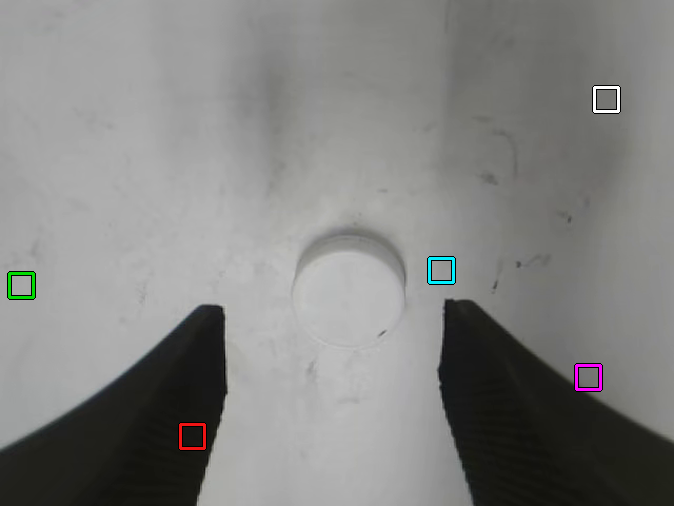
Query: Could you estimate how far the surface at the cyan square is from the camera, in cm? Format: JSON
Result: {"estimate_cm": 18}
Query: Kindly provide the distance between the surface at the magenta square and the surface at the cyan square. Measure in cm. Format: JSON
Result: {"estimate_cm": 7}
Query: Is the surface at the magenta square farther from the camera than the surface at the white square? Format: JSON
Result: {"estimate": true}
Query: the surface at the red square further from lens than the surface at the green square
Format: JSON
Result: {"estimate": false}
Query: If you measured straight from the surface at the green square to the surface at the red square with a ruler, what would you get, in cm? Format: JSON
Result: {"estimate_cm": 13}
